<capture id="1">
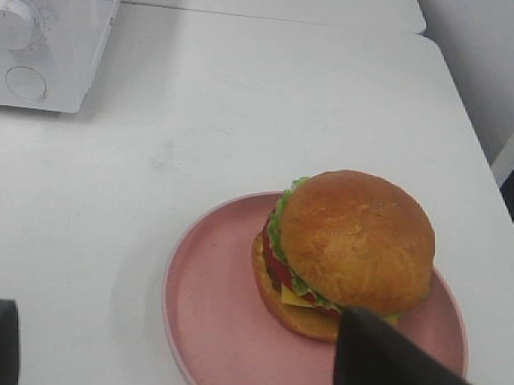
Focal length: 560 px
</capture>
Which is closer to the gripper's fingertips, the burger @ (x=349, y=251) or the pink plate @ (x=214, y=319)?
burger
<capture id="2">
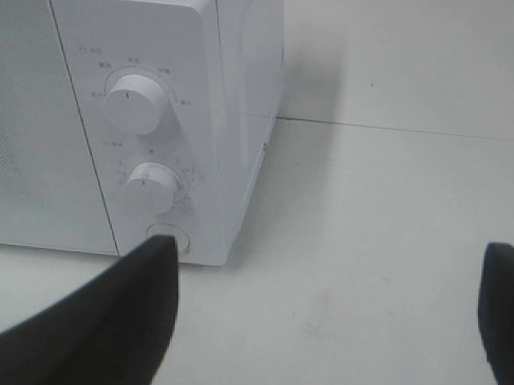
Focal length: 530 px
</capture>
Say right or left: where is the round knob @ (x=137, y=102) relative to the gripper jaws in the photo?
left
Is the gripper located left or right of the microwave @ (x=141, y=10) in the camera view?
right
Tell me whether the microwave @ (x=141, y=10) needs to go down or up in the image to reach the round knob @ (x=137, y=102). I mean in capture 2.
down
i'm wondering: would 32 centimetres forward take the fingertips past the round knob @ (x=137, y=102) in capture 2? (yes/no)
yes
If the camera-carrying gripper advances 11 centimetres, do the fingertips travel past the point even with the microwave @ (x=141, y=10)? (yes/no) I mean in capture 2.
no
